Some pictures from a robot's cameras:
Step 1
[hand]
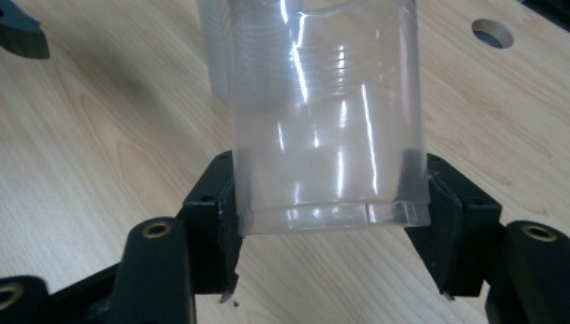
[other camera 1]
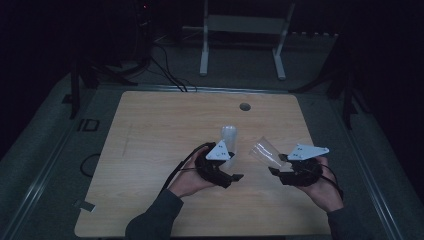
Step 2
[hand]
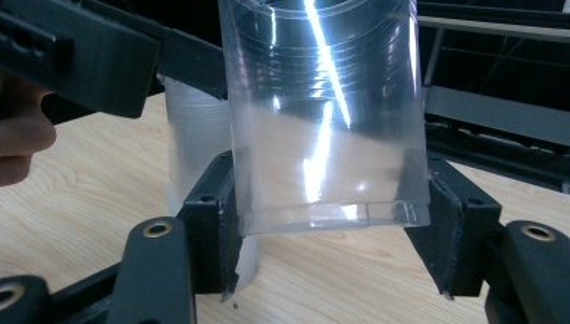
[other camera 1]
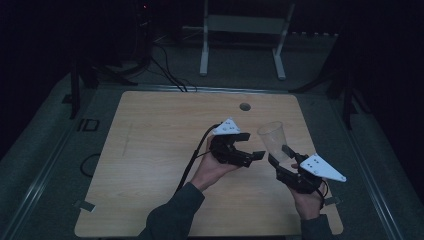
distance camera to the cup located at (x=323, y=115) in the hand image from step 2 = 7 cm.
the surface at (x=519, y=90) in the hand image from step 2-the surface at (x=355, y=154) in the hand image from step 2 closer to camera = The surface at (x=355, y=154) in the hand image from step 2.
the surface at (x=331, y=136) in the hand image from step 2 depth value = 7 cm.
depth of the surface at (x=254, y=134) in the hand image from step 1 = 7 cm.
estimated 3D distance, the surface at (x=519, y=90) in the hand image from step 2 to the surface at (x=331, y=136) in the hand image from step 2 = 198 cm.
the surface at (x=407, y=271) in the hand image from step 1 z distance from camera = 22 cm.
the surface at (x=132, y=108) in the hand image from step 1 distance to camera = 27 cm.
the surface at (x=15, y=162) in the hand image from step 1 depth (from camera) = 23 cm.
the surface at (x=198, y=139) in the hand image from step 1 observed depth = 26 cm.
